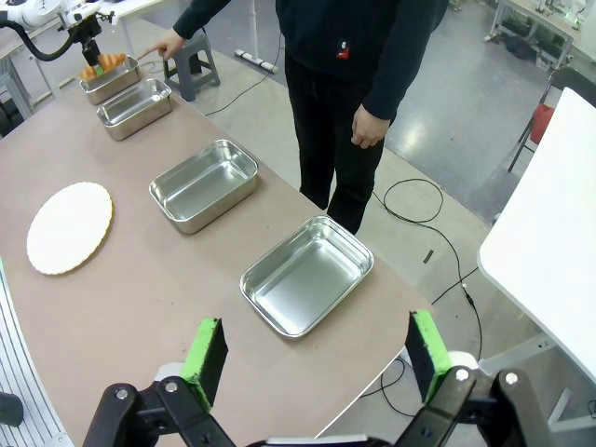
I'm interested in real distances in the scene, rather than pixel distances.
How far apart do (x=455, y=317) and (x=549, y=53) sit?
3.833m

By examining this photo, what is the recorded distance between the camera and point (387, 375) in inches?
50.30

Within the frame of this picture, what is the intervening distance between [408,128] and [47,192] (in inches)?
80.12

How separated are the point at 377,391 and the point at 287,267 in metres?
0.984

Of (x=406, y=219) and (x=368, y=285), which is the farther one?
(x=406, y=219)

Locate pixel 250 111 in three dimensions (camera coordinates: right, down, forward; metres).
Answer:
(-0.324, -0.791, 2.138)

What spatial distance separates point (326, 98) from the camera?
34.41 inches

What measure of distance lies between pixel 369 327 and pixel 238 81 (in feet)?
7.591

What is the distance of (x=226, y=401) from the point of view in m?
0.429

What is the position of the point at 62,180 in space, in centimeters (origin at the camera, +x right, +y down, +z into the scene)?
(-56.4, -11.9, 66.3)

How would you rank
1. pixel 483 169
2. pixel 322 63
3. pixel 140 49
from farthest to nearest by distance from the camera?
pixel 140 49 → pixel 483 169 → pixel 322 63

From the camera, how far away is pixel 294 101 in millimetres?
1016

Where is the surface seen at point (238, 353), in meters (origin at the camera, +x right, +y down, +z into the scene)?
(-0.088, 0.182, 0.470)

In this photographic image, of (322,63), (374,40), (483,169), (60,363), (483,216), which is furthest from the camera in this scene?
(483,169)

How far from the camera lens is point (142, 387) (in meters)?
0.431

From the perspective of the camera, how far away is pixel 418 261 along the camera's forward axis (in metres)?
1.539

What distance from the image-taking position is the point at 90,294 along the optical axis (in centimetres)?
51.2

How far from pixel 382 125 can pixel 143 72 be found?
0.735 metres

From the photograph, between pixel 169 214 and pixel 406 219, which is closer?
pixel 169 214

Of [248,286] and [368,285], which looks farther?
[368,285]

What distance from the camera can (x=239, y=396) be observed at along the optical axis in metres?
0.434

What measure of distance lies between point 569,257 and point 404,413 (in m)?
0.941

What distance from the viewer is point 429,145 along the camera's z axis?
1987 millimetres
